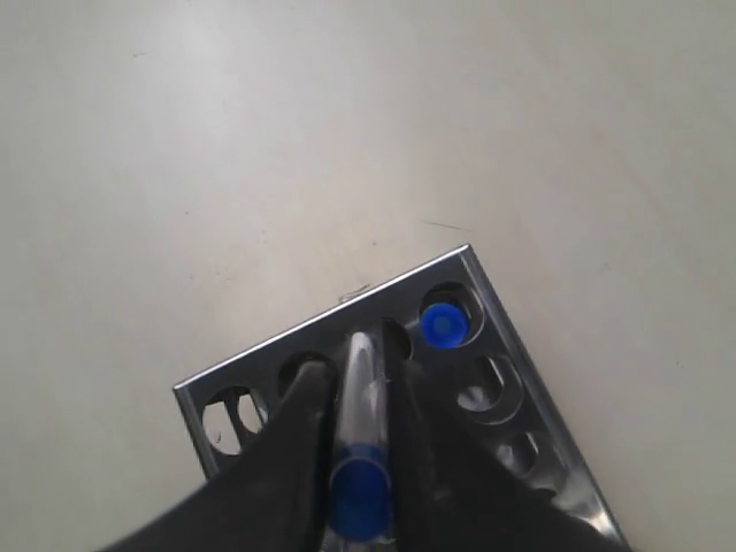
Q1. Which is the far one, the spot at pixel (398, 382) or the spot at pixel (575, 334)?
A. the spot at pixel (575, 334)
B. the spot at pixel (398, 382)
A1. A.

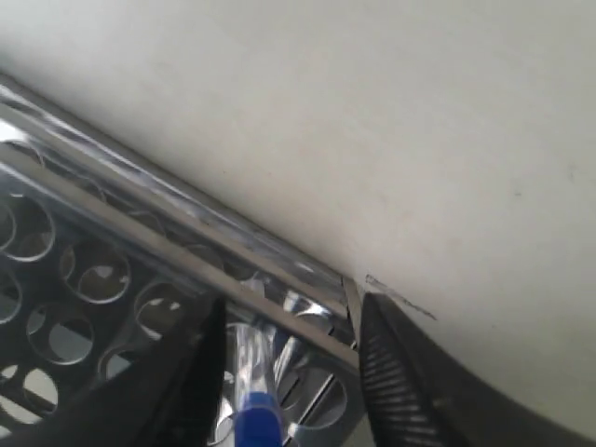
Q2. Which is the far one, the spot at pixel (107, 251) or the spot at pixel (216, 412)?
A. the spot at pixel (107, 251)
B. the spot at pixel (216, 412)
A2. A.

